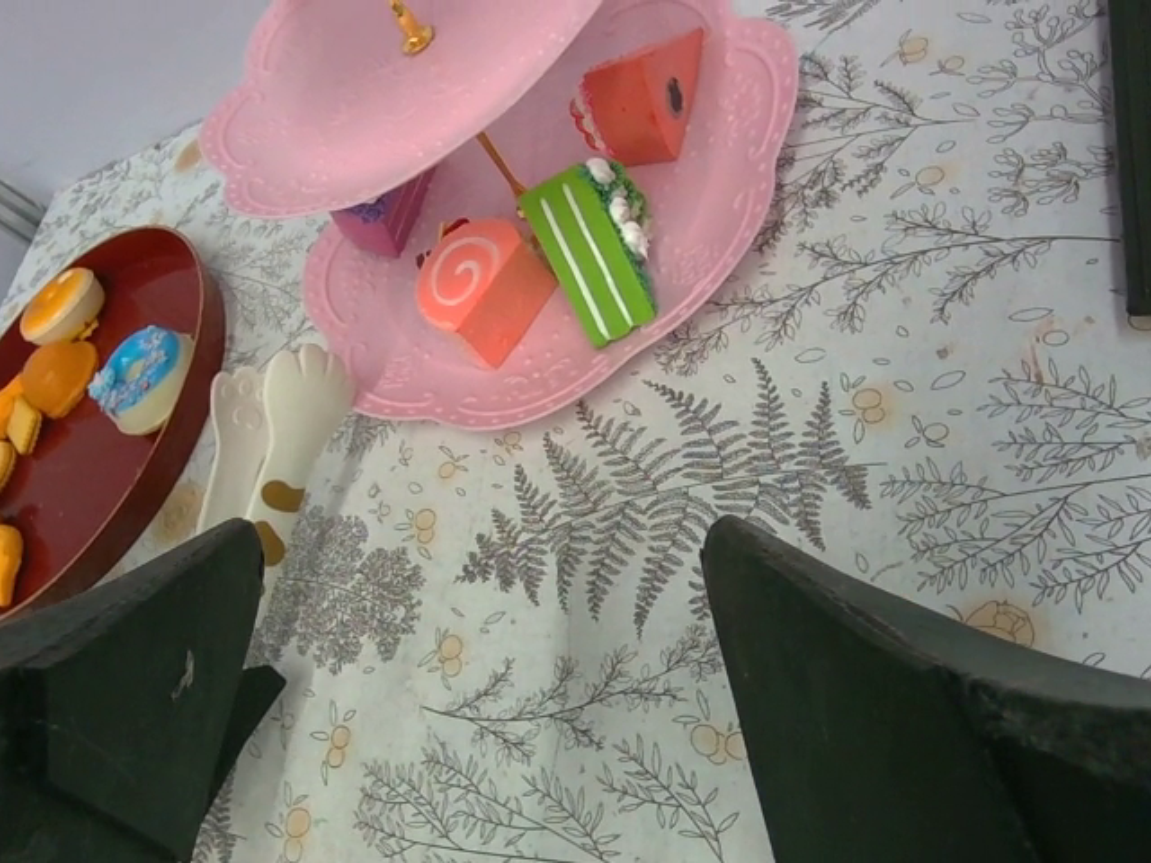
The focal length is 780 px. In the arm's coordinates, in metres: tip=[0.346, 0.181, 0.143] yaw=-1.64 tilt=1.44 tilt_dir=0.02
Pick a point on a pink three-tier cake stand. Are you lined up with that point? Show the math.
Pink three-tier cake stand: pixel (353, 108)
Spot straight below the gripper: (710, 683)
Error right in the image ~ -0.079 m
Error up in the image ~ 0.216 m
Image right, in the arm's axes = (cos(yaw), sin(yaw)) = (cos(-1.64), sin(-1.64)) = (-0.069, -0.998)
Image up, in the arm's axes = (-sin(yaw), cos(yaw)) = (0.998, -0.069)
Move = error right * image right + error up * image up = -0.079 * (-0.069, -0.998) + 0.216 * (0.998, -0.069) = (0.221, 0.064) m
New position = tip + move = (0.346, 0.181) + (0.221, 0.064) = (0.567, 0.245) m
Length of the move = sqrt(0.221**2 + 0.064**2) = 0.230 m
Lined up (within 0.02 m)? 0.230 >= 0.02, so no
